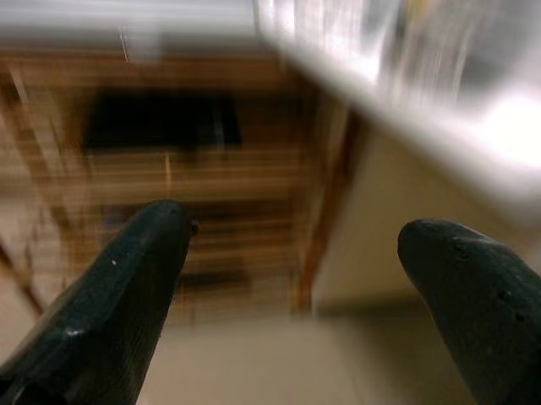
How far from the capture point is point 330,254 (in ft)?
2.58

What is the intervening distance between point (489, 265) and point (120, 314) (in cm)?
7.2

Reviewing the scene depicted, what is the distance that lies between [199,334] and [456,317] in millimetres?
837

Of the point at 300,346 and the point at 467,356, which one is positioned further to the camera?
the point at 300,346

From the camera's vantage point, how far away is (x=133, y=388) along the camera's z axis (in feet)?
0.23

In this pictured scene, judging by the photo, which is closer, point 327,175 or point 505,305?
point 505,305

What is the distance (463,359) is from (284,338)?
823 millimetres

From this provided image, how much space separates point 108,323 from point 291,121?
0.61 meters

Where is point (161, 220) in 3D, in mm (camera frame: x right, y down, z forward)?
(-26, 6, 84)

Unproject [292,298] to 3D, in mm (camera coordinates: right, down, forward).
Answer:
(63, 266, 905)

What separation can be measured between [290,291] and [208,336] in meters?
0.24

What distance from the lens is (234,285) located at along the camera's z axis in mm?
913

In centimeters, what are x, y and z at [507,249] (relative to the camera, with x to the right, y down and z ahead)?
(5.2, 1.1, 7.4)

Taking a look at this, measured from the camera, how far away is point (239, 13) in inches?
16.15

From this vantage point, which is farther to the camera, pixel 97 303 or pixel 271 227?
pixel 271 227

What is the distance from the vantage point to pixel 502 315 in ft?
0.21

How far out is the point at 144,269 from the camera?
6.9cm

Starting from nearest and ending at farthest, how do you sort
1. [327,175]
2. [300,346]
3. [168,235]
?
[168,235] → [327,175] → [300,346]

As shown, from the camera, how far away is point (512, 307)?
61mm

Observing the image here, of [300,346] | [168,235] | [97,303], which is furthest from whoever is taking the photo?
[300,346]

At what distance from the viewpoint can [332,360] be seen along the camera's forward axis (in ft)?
2.68

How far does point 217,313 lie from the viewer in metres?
0.86

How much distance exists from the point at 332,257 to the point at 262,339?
10.50 inches
